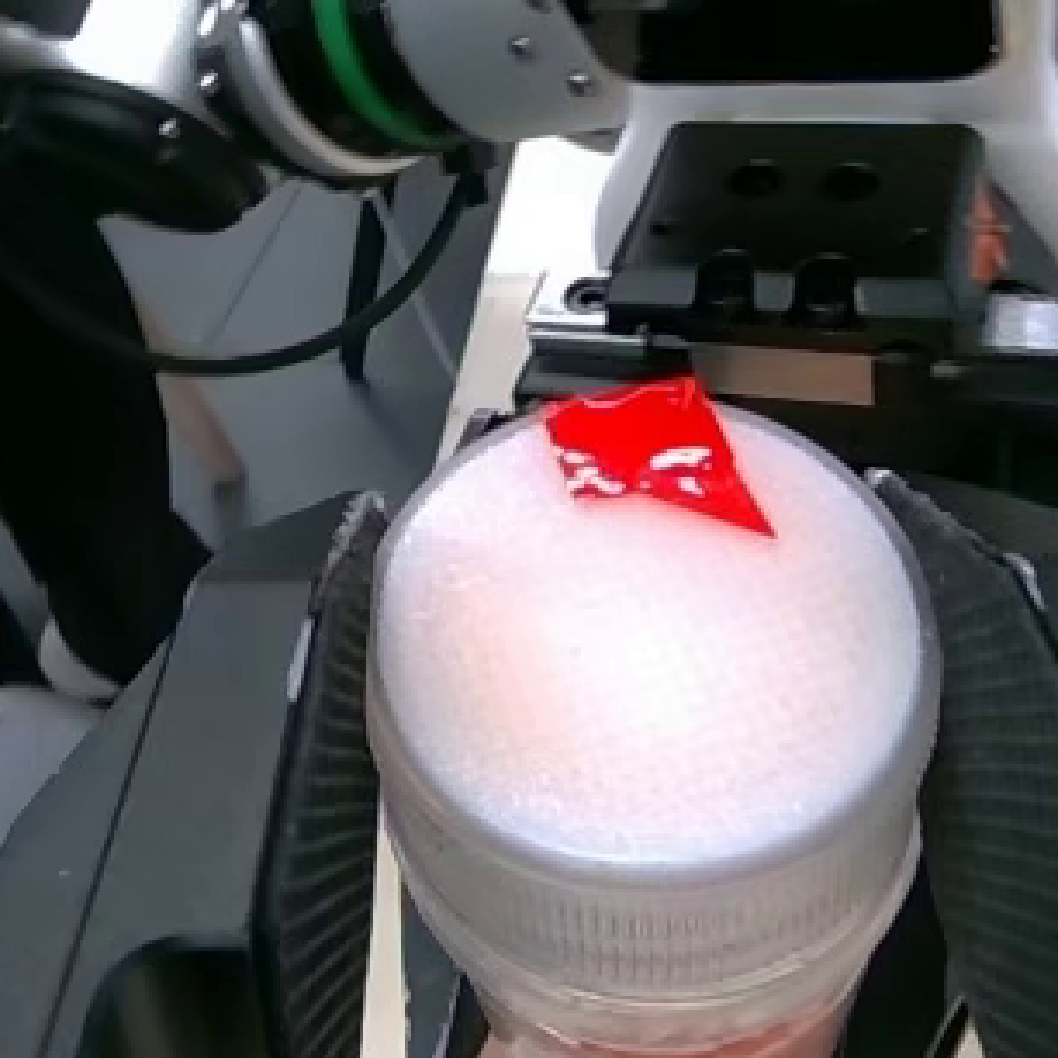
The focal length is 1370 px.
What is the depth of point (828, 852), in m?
0.08
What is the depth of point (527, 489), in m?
0.09
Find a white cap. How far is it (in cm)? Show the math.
Position in the image: (651, 717)
Edges: (371, 684), (933, 731)
Apparent size = √((933 - 371)² + (731 - 684)²) = 564 px
Actual size ≈ 3.4 cm
Distance = focal length · actual size / apparent size = 1370 · 3.4 / 564 = 8.3 cm
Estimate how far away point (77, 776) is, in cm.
6.7
